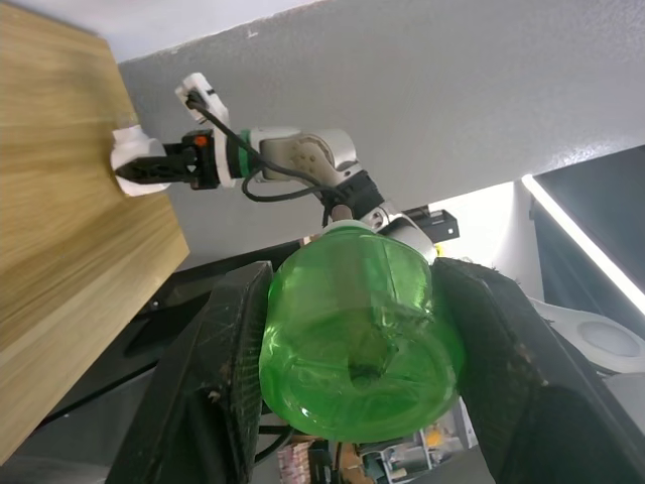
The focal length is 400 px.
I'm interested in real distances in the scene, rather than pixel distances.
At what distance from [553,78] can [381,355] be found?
0.820 metres

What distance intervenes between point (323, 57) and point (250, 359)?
26.15 inches

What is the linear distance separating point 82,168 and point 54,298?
0.139 m

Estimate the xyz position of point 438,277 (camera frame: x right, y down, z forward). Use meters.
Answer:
(0.028, 0.008, 0.092)

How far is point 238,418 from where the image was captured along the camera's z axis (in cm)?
6.2

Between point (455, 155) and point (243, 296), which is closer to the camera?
point (243, 296)

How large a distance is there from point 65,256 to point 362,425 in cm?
30.8

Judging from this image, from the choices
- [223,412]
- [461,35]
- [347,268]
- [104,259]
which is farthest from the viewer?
[461,35]

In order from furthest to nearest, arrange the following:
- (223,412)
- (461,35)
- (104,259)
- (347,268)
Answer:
1. (461,35)
2. (104,259)
3. (347,268)
4. (223,412)

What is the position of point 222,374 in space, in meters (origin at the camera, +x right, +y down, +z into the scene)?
(-0.015, 0.020, 0.061)

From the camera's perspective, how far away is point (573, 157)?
0.810 metres

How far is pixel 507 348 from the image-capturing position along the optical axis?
0.065 metres

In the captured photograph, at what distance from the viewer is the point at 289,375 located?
8.3cm

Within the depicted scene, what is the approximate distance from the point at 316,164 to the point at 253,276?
0.321 meters

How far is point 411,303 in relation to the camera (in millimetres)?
78

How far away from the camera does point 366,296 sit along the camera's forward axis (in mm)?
77

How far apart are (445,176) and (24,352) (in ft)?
2.410

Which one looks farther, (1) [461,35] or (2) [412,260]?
(1) [461,35]

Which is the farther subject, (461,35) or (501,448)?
(461,35)

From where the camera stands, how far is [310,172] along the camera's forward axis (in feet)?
1.329

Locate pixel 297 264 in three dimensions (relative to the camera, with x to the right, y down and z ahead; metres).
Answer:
(-0.005, 0.005, 0.094)

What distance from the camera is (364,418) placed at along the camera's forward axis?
87 mm

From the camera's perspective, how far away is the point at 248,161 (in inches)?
16.29
